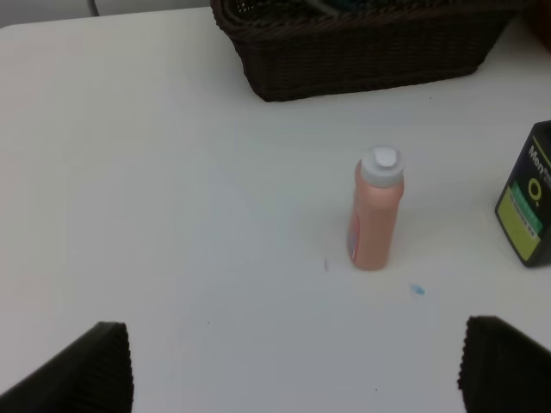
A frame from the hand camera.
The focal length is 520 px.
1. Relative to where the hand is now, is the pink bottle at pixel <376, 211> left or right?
Right
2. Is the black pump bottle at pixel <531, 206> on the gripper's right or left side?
Right
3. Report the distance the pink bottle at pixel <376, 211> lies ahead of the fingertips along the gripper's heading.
About 0.226 meters
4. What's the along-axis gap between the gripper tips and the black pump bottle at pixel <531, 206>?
About 0.253 meters
